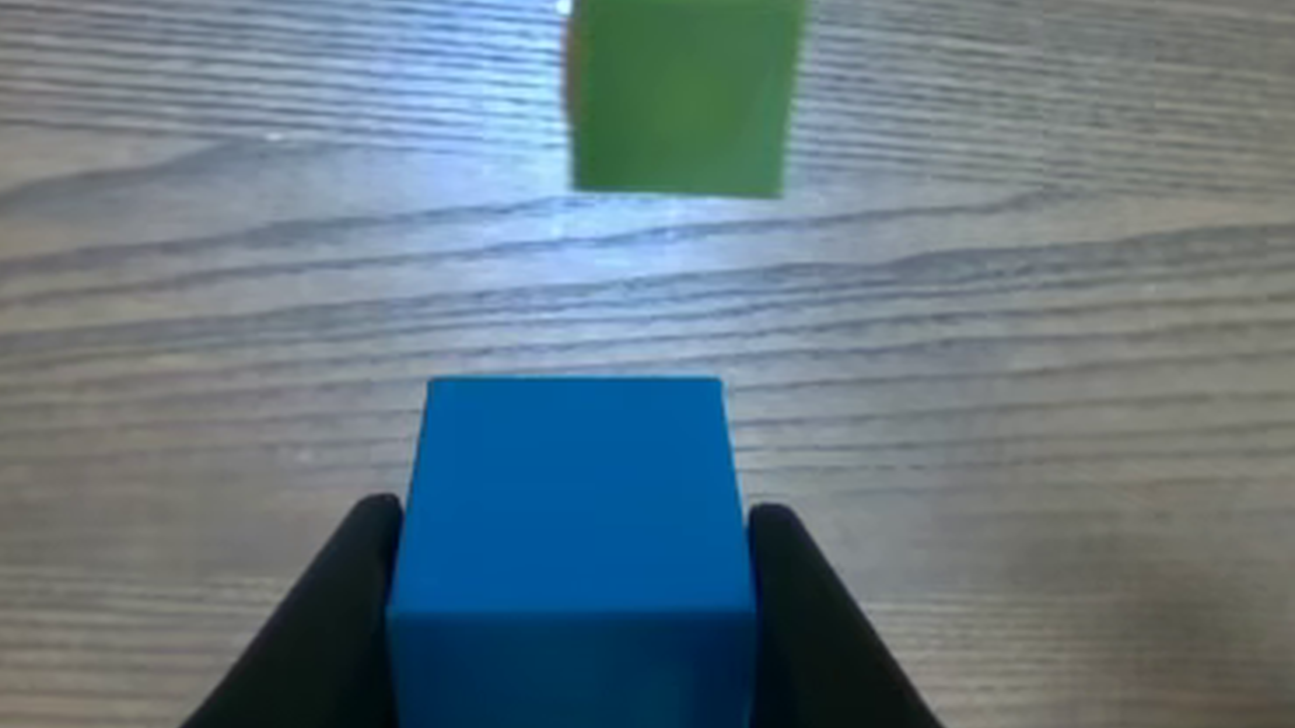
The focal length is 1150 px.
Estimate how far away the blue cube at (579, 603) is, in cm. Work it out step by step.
Actual size ≈ 2.5 cm
Endpoints: (390, 603), (754, 603)
Apparent size = 754 − 390 = 364 px
Depth = focal length × actual size / apparent size = 1150 × 2.5 / 364 = 7.9 cm
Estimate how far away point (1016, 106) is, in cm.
24.6
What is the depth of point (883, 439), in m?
0.281
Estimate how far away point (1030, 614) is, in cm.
30.8
